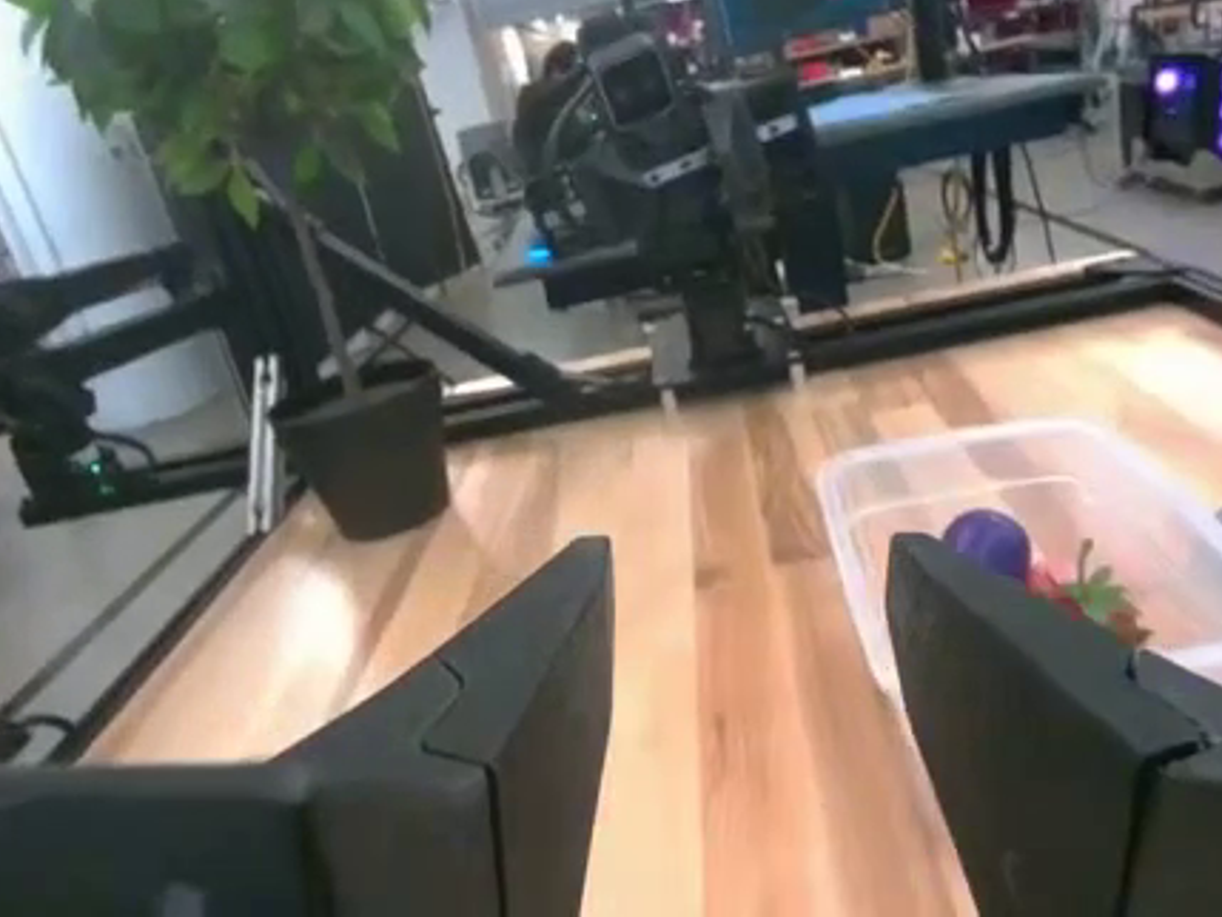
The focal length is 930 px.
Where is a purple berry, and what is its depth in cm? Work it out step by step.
Position in the image: (987, 533)
Opposite edges: (956, 522), (1030, 559)
Span in pixels = √((1030 − 956)² + (559 − 522)²) = 83 px
True span ≈ 3.2 cm
Distance = focal length × true span / span in pixels = 930 × 3.2 / 83 = 35.9 cm
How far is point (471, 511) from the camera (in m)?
0.65
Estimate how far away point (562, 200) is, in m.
0.59
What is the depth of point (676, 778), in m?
0.36
